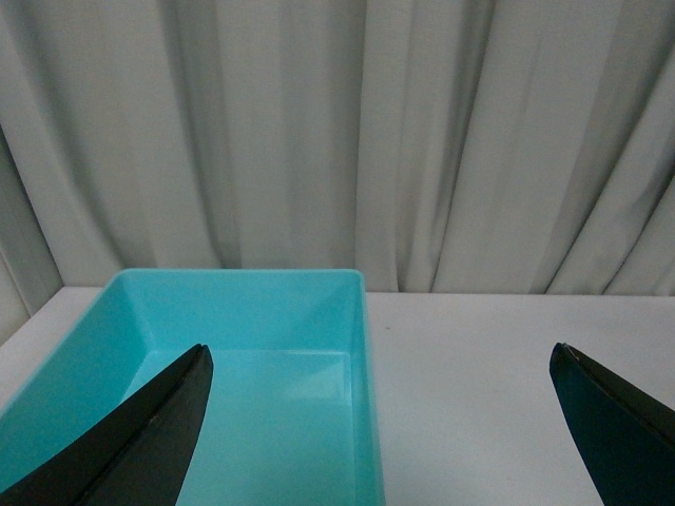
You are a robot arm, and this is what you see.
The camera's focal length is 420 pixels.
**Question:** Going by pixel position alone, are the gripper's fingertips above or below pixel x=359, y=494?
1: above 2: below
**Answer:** 1

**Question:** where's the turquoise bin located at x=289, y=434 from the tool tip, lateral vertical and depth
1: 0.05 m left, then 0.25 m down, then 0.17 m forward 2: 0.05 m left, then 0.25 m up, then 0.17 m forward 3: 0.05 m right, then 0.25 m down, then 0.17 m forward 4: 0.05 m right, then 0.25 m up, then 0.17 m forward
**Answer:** 1

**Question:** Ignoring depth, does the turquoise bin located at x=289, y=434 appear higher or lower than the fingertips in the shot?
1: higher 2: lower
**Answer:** 2

